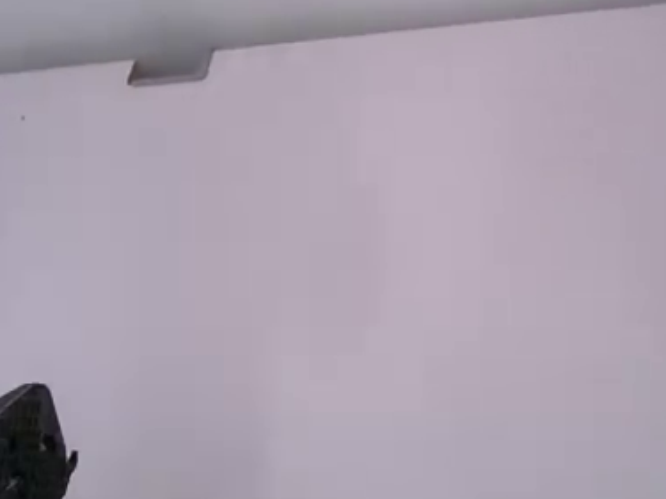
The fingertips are 25 cm off the table.
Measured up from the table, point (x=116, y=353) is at 0 cm.
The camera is 34 cm above the table.
